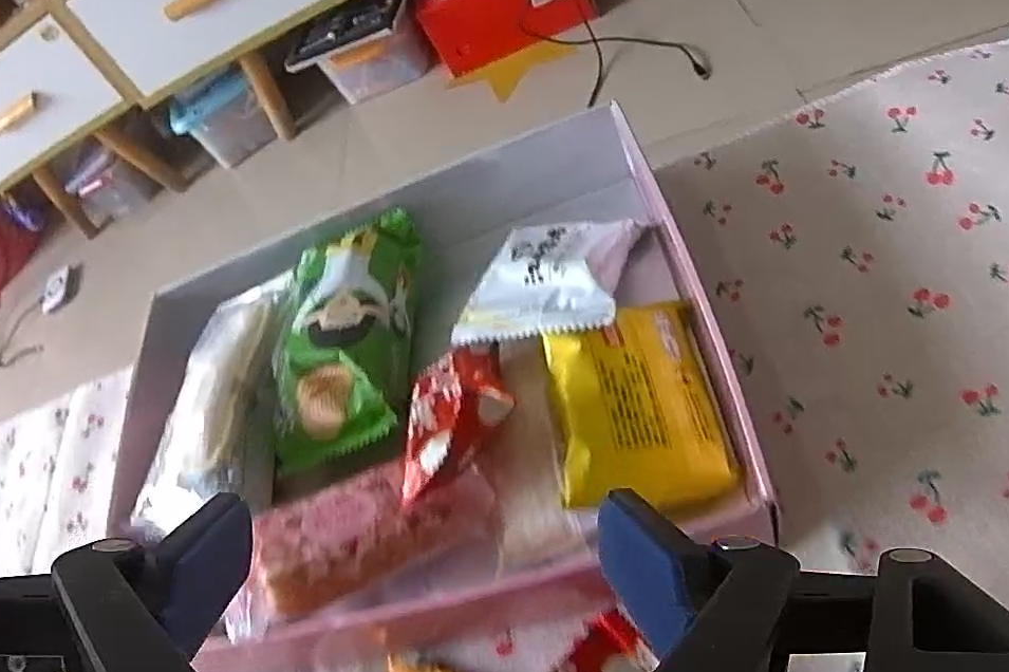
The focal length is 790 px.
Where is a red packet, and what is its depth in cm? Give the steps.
Position in the image: (462, 400)
Edge pixels: (404, 468), (495, 357)
Apparent size = sqrt((495 - 404)^2 + (468 - 357)^2) = 144 px
True size: about 5.1 cm
Distance = focal length * true size / apparent size = 790 * 5.1 / 144 = 28.0 cm
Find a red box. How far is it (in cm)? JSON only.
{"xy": [508, 10], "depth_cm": 99.5}
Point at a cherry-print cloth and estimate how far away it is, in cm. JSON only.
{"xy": [995, 329], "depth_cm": 22.6}
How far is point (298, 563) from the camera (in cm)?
24.8
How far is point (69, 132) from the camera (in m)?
1.129
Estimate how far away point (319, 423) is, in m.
0.301
